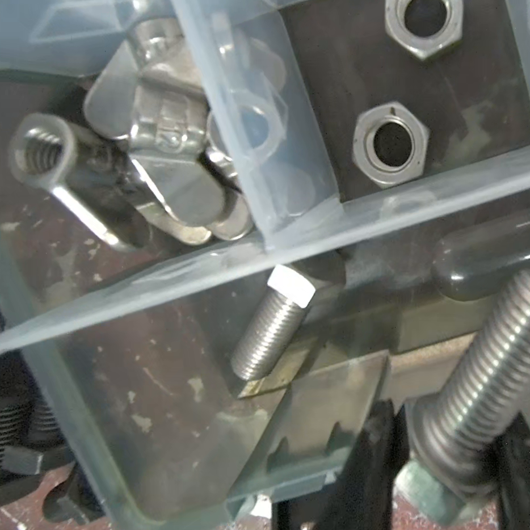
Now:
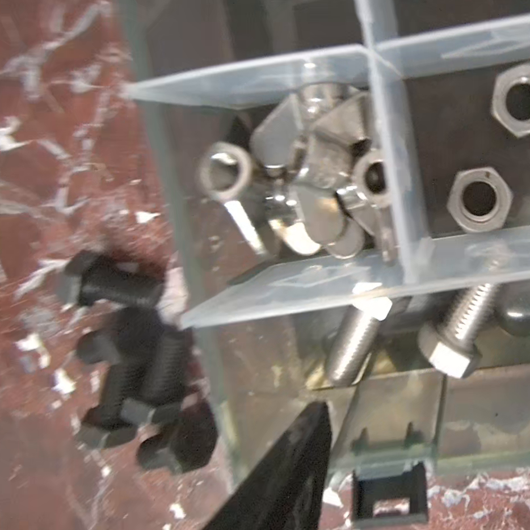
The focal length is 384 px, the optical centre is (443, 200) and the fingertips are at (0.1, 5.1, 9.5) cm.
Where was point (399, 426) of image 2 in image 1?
[326, 428]
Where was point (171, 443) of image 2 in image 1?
[71, 489]
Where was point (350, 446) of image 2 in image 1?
[266, 463]
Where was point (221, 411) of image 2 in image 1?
[84, 449]
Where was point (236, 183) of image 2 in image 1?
[60, 162]
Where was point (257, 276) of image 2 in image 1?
[129, 278]
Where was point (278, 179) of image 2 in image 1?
[130, 154]
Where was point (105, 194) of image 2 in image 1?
out of view
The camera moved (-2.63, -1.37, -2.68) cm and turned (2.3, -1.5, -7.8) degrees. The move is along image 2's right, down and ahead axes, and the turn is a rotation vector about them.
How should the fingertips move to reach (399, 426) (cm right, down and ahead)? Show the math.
Match in image 1: (326, 428)
Lens distortion: small
With the camera's turn undone = (326, 428) rotated by (-2.3, 1.5, 7.8) degrees = (303, 429)
Shift in x = 303 - 399 = -96 px
Pixels from centre = 303 - 443 = -140 px
Depth = (focal length · move right - pixels from centre · move ahead) / shift = (384 · (-2.63) - (-140) · (-2.68)) / (-96) = (-1009.92 - 375.2) / (-96) = -1385.12 / (-96) = 14.4 cm
Right of the camera ≈ -1.6 cm
Down from the camera ≈ 7.9 cm
From the fingertips = (right, down, depth) - fingertips = (-1.6, 7.9, 14.4) - (0.1, 5.1, 9.5) = (-1.7, 2.8, 4.9) cm
Between the fingers? no
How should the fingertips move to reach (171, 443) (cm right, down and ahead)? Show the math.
Match in image 1: (71, 489)
Lens distortion: small
With the camera's turn undone = (71, 489) rotated by (-2.3, 1.5, 7.8) degrees = (43, 452)
Shift in x = 43 - 171 = -128 px
Pixels from centre = 43 - 443 = -400 px
Depth = (focal length · move right - pixels from centre · move ahead) / shift = (384 · (-2.63) - (-400) · (-2.68)) / (-128) = (-1009.92 - 1072) / (-128) = -2081.92 / (-128) = 16.3 cm
Right of the camera ≈ -11.6 cm
Down from the camera ≈ 9.7 cm
From the fingertips = (right, down, depth) - fingertips = (-11.6, 9.7, 16.3) - (0.1, 5.1, 9.5) = (-11.7, 4.6, 6.8) cm
Between the fingers? no
